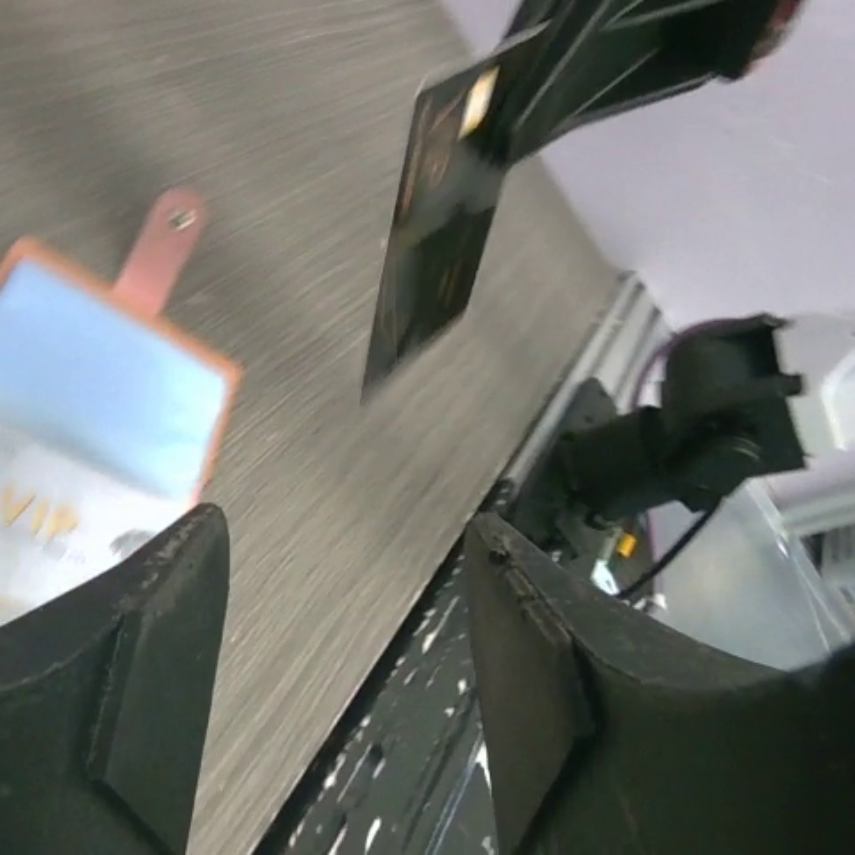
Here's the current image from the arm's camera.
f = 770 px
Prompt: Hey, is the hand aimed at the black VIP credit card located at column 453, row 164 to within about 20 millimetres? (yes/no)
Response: no

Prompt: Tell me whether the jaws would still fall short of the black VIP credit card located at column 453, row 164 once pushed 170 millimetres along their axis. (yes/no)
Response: no

